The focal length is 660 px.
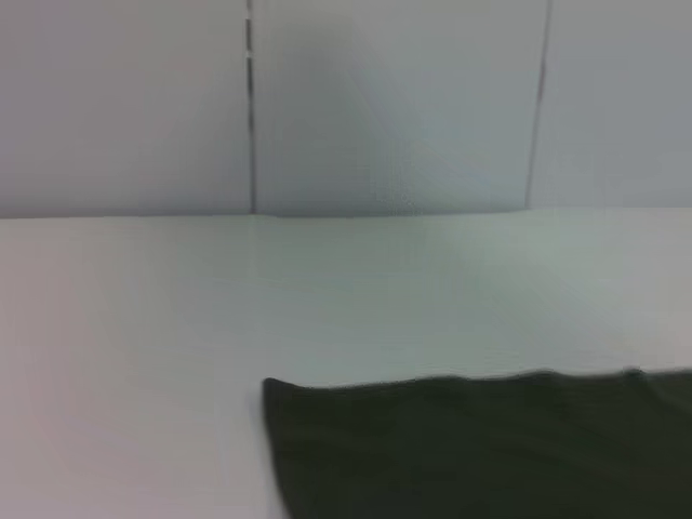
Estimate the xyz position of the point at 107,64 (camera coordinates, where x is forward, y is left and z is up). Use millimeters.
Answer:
(775, 269, 233)

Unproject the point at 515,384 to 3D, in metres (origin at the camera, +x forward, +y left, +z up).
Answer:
(0.459, -0.123, -0.084)

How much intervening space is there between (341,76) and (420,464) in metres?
0.57

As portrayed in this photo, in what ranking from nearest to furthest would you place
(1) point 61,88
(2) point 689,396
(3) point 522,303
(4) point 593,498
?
(4) point 593,498, (2) point 689,396, (3) point 522,303, (1) point 61,88

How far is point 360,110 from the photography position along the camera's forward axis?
0.84m

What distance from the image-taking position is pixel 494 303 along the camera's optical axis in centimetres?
60.4

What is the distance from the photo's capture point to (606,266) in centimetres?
71.1

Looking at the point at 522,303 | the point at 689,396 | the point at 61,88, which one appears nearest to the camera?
the point at 689,396

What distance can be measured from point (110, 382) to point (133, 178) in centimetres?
43.6

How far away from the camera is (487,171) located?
889mm

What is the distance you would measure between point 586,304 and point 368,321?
0.687 feet

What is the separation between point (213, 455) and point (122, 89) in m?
0.56

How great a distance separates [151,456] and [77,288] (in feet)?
0.95

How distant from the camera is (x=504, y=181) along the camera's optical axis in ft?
2.95

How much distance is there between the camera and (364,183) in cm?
87.0

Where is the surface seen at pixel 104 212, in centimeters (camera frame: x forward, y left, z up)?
(83.8, 29.6, 6.5)

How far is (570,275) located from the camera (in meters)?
0.68

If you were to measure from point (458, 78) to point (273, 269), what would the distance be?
14.35 inches

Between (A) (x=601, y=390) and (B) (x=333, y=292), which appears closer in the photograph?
(A) (x=601, y=390)

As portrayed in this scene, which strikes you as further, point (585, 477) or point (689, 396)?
point (689, 396)

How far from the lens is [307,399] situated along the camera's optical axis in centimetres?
43.0

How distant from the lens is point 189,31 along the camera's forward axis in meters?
0.78

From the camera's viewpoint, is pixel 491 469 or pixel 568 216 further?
pixel 568 216
